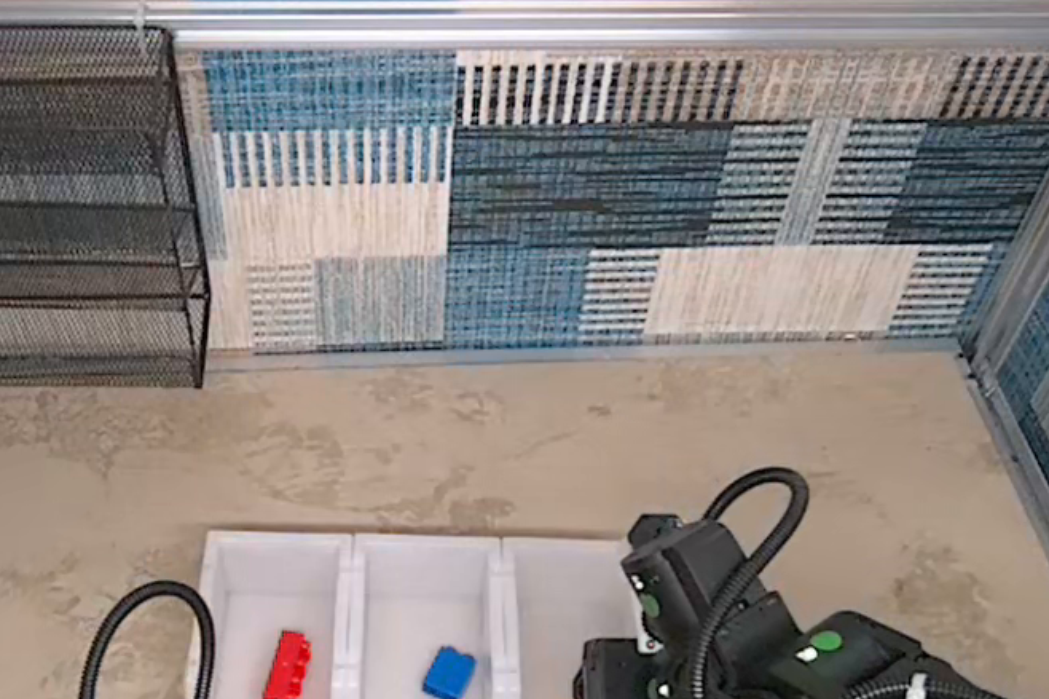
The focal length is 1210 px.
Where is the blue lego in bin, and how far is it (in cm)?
(450, 674), 99.6 cm
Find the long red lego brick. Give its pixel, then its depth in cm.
(290, 651), 99.3 cm
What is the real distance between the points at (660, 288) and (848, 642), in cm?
65.7
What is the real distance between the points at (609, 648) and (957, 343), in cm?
71.1
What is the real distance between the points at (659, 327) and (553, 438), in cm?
19.1
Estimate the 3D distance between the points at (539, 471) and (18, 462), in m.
0.497
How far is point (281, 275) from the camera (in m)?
1.189
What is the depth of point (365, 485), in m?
1.132
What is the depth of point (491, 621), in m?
0.955
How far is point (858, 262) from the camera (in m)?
1.196
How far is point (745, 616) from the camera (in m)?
0.666
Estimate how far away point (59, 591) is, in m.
1.063
